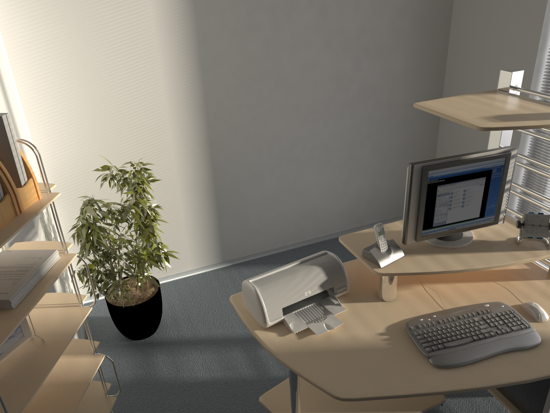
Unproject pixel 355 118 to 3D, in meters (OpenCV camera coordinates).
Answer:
(0.61, -0.67, 3.59)

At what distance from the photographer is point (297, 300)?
196 cm

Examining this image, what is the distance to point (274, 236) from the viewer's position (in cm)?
375

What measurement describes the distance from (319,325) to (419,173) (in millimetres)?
731

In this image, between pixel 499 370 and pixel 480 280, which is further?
pixel 480 280

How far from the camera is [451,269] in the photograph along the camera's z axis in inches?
77.7

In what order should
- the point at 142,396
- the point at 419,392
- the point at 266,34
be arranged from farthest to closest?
the point at 266,34, the point at 142,396, the point at 419,392

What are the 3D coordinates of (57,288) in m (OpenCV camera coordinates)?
(-1.13, 0.43, 2.48)

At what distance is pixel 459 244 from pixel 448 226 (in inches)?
4.2

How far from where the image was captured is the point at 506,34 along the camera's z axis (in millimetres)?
3149

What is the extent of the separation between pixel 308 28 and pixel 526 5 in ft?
4.46

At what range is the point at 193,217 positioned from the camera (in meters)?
3.41

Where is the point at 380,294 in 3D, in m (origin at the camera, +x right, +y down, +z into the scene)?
(0.46, 0.38, 2.05)

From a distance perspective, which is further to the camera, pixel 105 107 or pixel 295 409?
pixel 105 107

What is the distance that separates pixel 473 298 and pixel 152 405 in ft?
5.60

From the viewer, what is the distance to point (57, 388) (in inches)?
72.2

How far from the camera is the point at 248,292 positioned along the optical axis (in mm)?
1953

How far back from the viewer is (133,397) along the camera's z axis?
2573 mm

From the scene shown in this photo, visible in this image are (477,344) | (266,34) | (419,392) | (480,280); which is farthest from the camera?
(266,34)

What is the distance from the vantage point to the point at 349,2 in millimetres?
3207

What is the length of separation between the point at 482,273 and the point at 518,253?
0.20 metres

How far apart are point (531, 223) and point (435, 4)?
207cm
